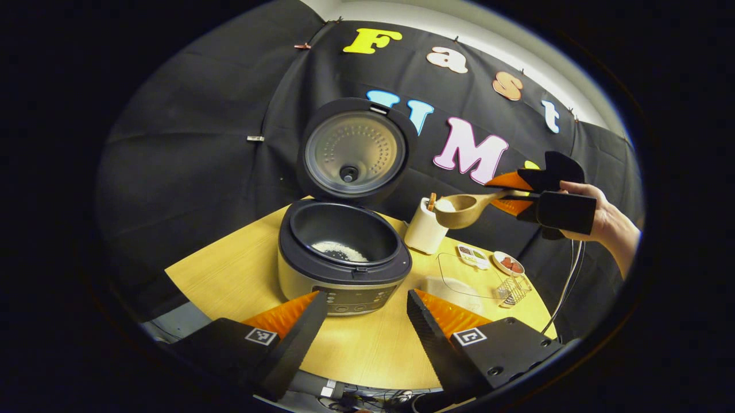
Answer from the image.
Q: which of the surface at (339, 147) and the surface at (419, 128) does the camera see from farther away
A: The surface at (419, 128)
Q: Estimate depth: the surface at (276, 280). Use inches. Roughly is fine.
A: 12 inches
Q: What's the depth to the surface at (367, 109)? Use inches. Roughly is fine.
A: 11 inches
